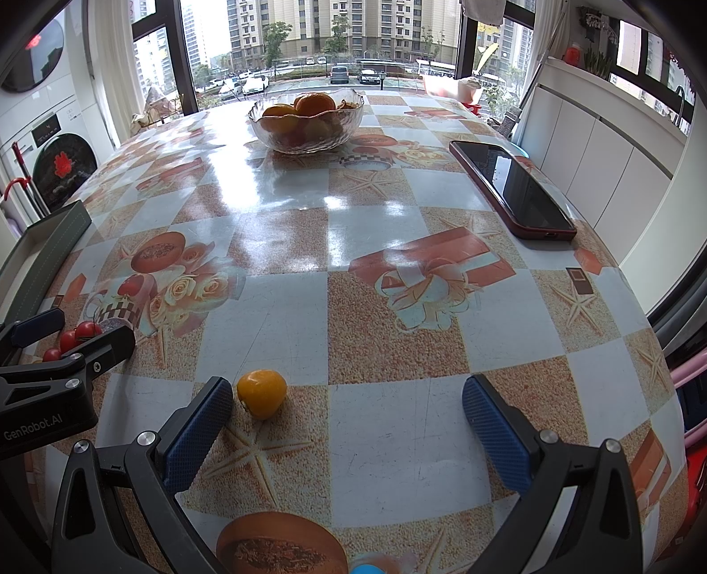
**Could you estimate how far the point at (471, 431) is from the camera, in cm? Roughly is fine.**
About 10 cm.

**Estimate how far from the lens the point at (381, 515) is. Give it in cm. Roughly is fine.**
8 cm from the camera.

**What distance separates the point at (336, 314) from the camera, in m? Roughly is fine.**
Its depth is about 0.14 m.

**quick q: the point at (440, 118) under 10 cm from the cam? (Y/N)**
N

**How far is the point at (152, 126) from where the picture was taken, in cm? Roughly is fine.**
Its depth is about 101 cm.

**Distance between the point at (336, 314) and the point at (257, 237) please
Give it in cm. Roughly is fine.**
I'd say 8 cm.

